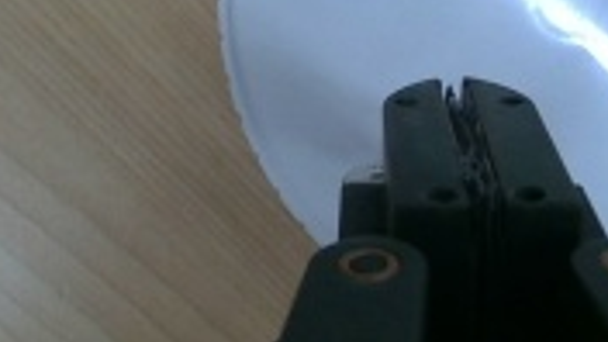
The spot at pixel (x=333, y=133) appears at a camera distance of eighteen centimetres.
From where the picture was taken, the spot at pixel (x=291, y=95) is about eighteen centimetres away.
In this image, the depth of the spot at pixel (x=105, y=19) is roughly twenty centimetres.
